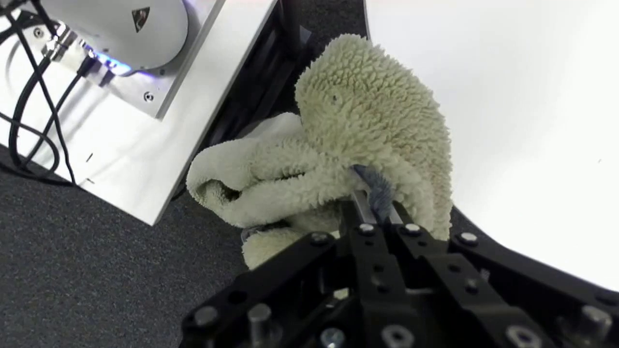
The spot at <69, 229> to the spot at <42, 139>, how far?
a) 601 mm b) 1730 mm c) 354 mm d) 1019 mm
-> d
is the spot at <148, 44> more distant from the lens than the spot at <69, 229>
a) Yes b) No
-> b
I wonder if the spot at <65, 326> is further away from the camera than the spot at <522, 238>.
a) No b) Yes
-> b
